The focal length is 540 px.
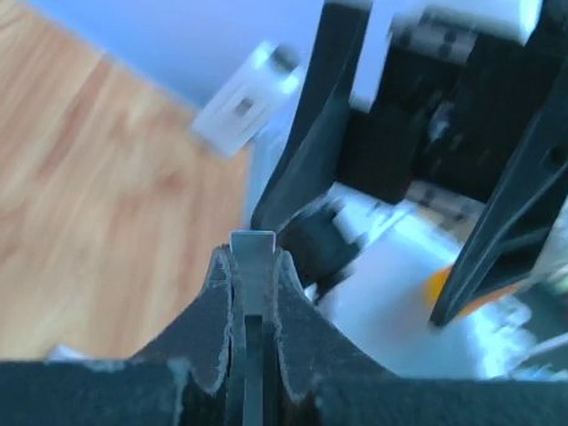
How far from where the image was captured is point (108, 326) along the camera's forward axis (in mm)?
515

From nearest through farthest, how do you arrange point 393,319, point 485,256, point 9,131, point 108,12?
point 485,256 < point 9,131 < point 108,12 < point 393,319

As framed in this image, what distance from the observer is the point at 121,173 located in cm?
63.3

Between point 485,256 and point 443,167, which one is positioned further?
point 443,167

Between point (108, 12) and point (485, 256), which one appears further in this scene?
point (108, 12)

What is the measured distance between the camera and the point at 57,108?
620 mm

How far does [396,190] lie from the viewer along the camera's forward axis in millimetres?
280

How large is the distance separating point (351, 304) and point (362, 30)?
57.6 centimetres

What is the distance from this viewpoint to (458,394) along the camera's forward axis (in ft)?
0.111

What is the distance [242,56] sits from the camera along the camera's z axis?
0.801 meters

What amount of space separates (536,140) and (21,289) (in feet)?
1.446

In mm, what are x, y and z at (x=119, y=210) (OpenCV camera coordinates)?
(-189, -3, 601)

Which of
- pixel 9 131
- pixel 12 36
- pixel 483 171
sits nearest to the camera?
pixel 483 171

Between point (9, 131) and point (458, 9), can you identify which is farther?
point (9, 131)

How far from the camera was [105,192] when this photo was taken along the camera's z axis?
602mm

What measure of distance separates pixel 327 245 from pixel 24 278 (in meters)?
0.311

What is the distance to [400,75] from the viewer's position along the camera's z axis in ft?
0.882

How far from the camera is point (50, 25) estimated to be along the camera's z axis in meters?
0.689

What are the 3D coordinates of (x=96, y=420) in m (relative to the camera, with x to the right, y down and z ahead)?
(-0.011, 0.012, 0.031)

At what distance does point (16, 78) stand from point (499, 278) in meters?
0.580

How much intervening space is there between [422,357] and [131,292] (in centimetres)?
48.2

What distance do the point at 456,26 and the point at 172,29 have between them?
0.604 meters

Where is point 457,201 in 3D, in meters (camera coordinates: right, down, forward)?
(0.088, -0.006, 0.275)
